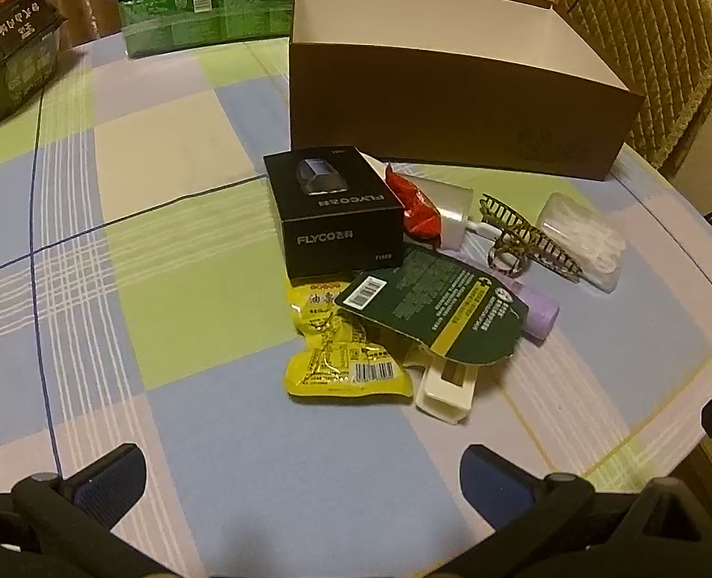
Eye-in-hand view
The surface at [88, 132] is how far from the surface at [656, 499], in mm?
568
Which one is less deep in the scene, the surface at [553, 422] or the surface at [88, 132]?
surface at [553, 422]
I want to know how far the surface at [359, 221] is from the camera. (Unit: mm)
304
Camera distance of the surface at [656, 499], in mm?
76
Report the depth value at the surface at [284, 91]. (Unit: mm)
521
